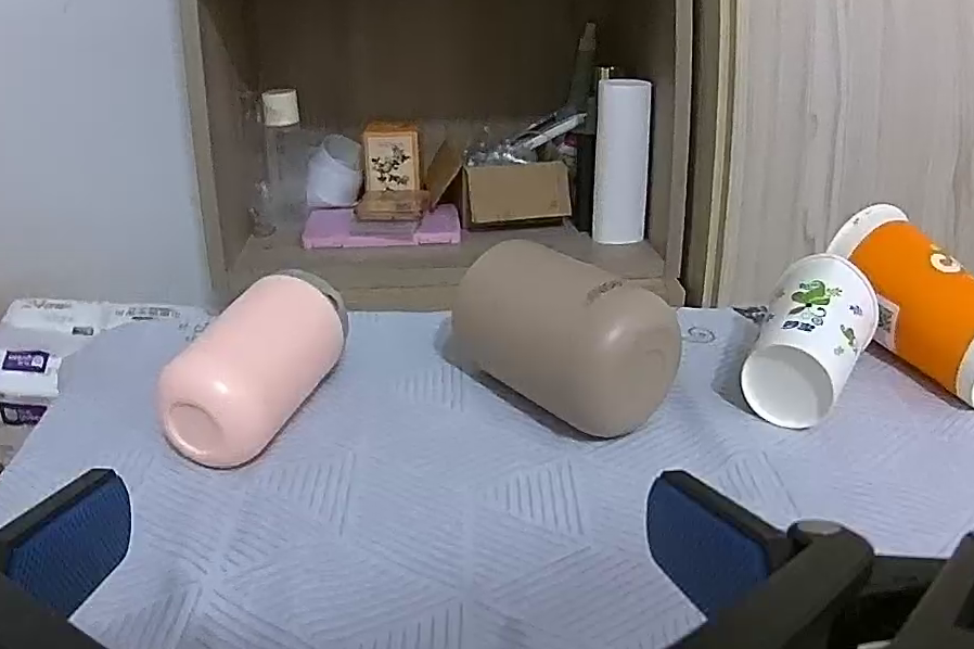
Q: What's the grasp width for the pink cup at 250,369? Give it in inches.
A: Approximately 2.5in.
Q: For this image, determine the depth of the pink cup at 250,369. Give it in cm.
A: Depth: 37.3cm.
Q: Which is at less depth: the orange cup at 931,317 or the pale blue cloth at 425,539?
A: The pale blue cloth is the nearer one.
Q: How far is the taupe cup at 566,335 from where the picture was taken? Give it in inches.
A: Roughly 14.5in from the viewpoint.
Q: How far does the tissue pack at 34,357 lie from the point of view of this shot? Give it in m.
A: Its depth is about 0.951m.
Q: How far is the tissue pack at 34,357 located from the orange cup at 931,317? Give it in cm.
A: My estimate is 94.2cm.
